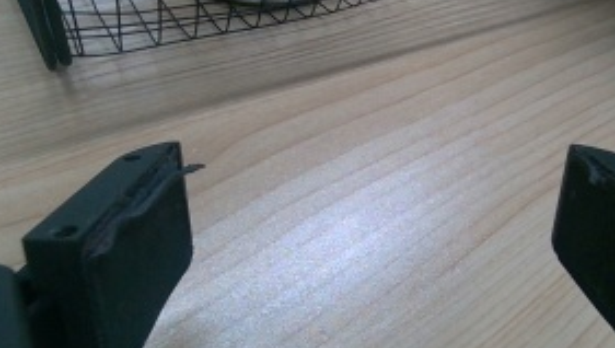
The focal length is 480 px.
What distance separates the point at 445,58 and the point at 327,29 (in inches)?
2.22

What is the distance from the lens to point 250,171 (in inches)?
6.27

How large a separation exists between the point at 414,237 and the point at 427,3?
0.142m

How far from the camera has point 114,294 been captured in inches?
2.82

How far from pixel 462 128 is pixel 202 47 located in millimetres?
109

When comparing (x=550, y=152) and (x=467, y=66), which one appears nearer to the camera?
(x=550, y=152)

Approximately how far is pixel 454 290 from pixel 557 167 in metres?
0.080

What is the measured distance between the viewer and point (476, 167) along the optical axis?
0.588 ft

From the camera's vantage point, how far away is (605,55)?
24.7 cm

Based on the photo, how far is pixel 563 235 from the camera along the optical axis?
0.319ft

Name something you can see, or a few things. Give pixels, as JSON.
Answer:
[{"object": "wire basket", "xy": [44, 14]}]

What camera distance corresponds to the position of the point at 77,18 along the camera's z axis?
0.612 feet

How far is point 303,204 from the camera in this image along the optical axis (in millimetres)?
155

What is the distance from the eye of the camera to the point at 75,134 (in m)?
0.156

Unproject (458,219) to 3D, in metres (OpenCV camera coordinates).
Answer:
(0.053, 0.016, 0.162)

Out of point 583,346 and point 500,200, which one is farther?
point 500,200

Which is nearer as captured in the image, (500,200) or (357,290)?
(357,290)

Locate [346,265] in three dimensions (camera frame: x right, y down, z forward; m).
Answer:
(0.012, 0.028, 0.145)
